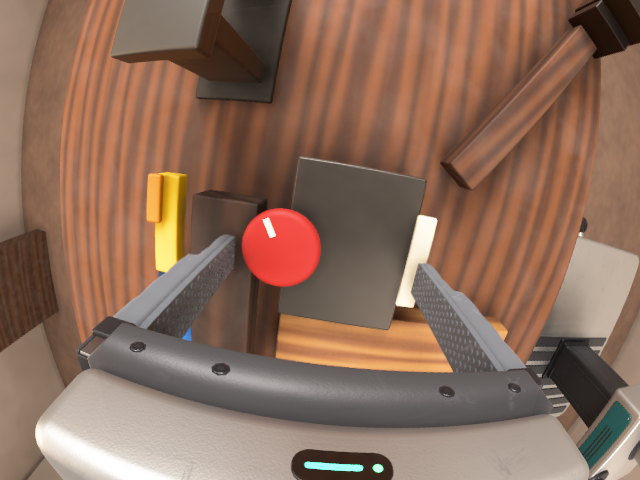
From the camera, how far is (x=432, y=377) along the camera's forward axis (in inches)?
2.89

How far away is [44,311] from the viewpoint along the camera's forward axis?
1170mm

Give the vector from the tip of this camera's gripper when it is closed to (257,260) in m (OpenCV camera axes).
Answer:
(-0.045, -0.005, -0.016)

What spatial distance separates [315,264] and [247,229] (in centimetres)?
4.9

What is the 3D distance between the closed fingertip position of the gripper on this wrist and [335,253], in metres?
0.012

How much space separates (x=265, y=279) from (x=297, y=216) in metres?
0.047

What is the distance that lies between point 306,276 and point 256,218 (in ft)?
0.161

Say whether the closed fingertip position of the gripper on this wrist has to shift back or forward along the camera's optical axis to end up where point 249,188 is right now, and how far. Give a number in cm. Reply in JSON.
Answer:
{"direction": "forward", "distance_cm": 4.6}

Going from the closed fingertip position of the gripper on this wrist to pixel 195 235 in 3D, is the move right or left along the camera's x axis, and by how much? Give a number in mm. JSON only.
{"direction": "left", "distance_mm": 94}

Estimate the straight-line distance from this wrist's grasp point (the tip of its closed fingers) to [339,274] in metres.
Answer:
0.015

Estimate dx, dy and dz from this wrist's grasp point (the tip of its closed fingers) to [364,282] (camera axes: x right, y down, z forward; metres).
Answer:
(0.028, 0.013, 0.009)

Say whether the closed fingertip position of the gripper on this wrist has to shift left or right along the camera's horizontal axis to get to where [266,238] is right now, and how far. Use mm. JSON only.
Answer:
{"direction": "left", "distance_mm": 38}

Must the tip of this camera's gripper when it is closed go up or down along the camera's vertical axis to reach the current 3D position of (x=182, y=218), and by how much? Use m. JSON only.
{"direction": "up", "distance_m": 0.034}

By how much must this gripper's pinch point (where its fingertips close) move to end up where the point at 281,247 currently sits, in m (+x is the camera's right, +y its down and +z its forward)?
(-0.028, -0.013, -0.019)

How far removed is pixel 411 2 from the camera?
19.8 cm

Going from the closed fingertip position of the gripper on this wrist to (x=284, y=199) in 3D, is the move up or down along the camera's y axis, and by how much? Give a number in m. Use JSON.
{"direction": "up", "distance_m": 0.053}

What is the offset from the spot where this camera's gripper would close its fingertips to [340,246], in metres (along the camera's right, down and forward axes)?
(0.010, -0.013, 0.003)

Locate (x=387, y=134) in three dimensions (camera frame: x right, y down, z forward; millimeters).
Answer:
(56, -87, 234)

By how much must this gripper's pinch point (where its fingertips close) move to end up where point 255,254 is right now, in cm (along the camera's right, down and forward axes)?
(-4.6, -0.9, -1.7)

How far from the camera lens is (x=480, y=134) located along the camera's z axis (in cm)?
20.2
